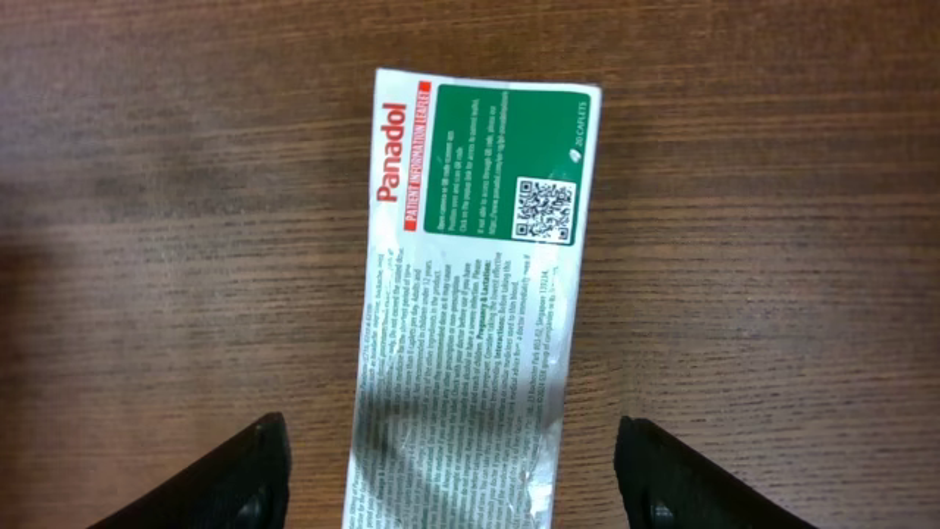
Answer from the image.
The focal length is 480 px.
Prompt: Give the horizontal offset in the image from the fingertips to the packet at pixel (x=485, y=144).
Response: Around 0.004 meters right.

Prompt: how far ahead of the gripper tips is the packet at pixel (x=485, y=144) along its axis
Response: Approximately 0.034 meters.

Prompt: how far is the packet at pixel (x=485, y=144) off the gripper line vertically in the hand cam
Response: 0.051 meters up.

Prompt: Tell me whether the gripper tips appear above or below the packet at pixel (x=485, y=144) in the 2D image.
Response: The gripper tips appear below the packet at pixel (x=485, y=144) in the 2D image.

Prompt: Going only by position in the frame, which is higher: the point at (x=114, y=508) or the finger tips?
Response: In the frame, the finger tips appear higher than the point at (x=114, y=508).

